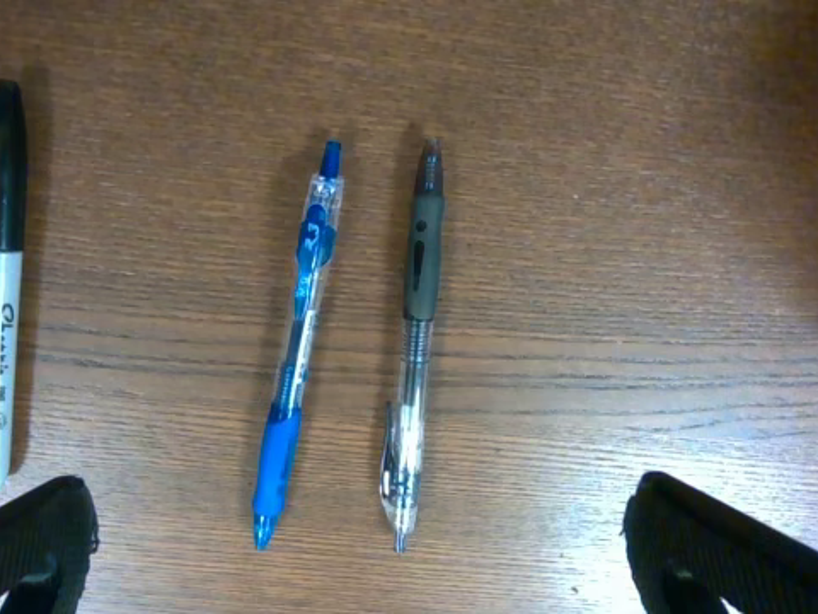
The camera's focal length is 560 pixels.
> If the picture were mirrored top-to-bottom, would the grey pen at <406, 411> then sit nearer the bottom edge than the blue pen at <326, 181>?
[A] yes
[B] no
B
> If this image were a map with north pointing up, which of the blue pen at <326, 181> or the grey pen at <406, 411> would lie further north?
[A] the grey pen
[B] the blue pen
B
